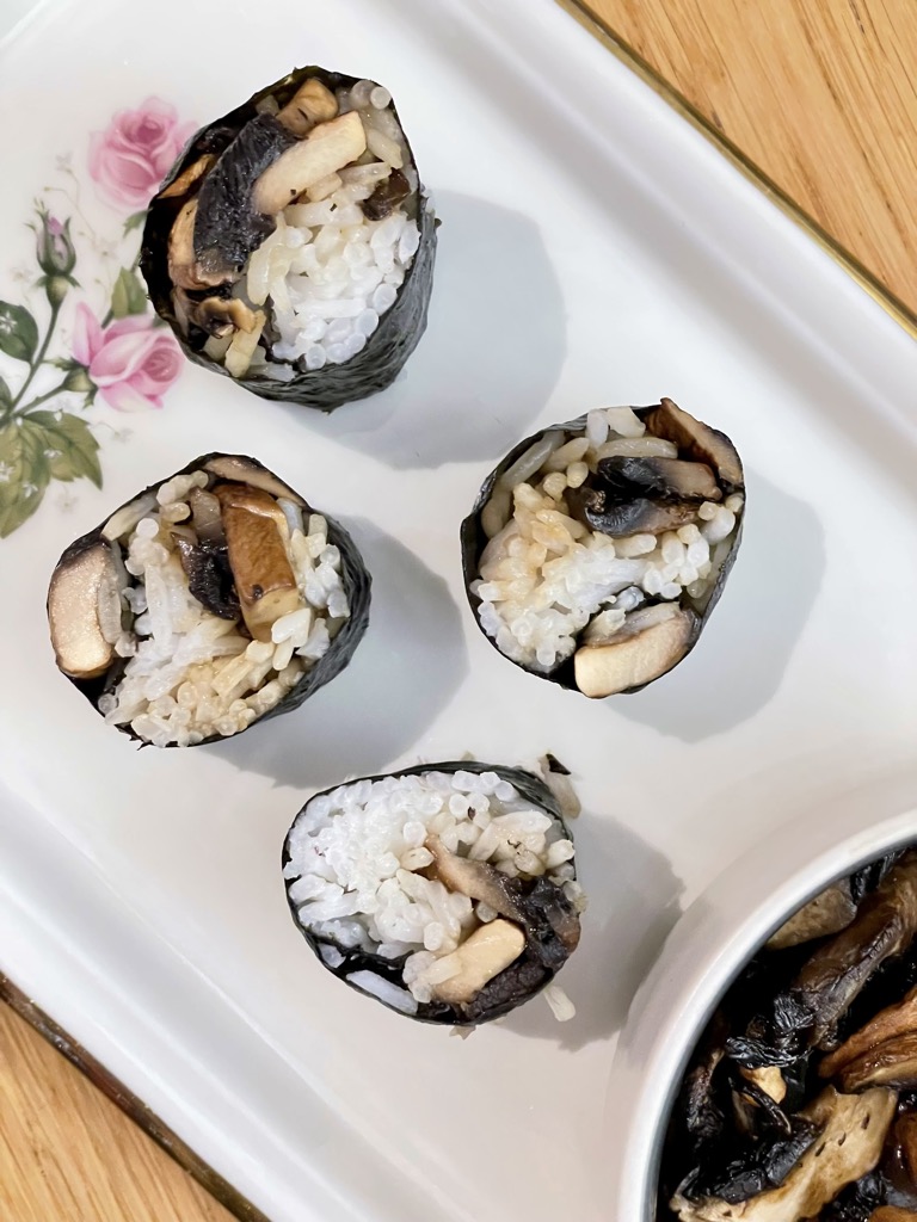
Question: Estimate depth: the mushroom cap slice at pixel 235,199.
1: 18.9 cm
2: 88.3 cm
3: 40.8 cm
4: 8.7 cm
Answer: 1

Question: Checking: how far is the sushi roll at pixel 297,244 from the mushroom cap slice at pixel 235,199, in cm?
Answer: 0.9 cm.

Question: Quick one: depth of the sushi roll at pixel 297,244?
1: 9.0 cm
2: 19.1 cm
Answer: 2

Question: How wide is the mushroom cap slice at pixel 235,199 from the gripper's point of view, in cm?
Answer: 1.0 cm.

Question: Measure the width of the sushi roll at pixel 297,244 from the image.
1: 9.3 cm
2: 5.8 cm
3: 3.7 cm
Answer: 3

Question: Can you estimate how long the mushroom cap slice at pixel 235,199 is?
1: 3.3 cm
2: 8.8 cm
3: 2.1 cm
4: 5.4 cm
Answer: 3

